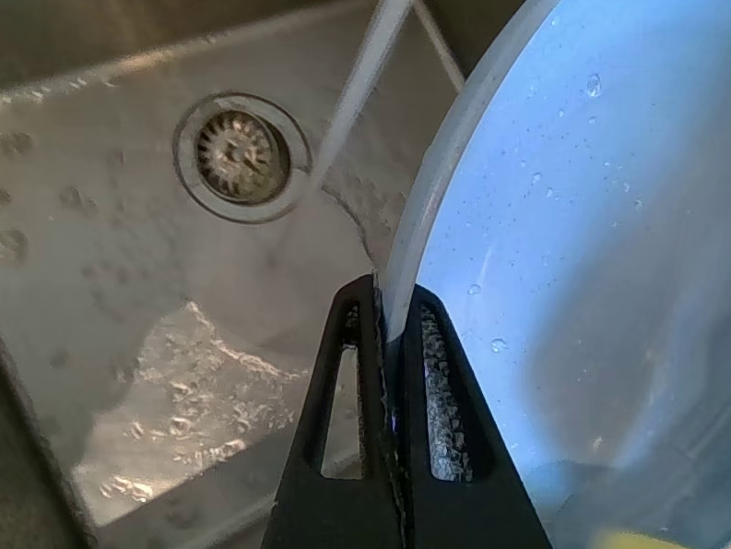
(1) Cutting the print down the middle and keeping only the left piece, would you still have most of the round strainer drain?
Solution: Yes
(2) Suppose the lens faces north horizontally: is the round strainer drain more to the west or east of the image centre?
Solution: West
